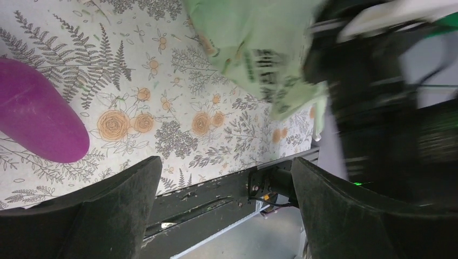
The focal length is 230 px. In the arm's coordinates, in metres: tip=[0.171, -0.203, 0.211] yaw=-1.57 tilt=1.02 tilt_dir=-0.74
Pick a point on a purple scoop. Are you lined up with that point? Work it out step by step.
Purple scoop: at (40, 121)
Going straight down, the gripper lands at: (105, 124)
Error right in the image ~ -0.067 m
Error up in the image ~ 0.015 m
Image right, in the arm's axes = (cos(yaw), sin(yaw)) = (cos(-1.57), sin(-1.57)) = (0.001, -1.000)
Image up, in the arm's axes = (-sin(yaw), cos(yaw)) = (1.000, 0.001)
Move = error right * image right + error up * image up = -0.067 * (0.001, -1.000) + 0.015 * (1.000, 0.001) = (0.015, 0.067) m
New position = tip + move = (0.171, -0.203) + (0.015, 0.067) = (0.186, -0.136) m
Distance to move = sqrt(0.015**2 + 0.067**2) = 0.069 m
Lined up (within 0.02 m)? 0.069 >= 0.02, so no
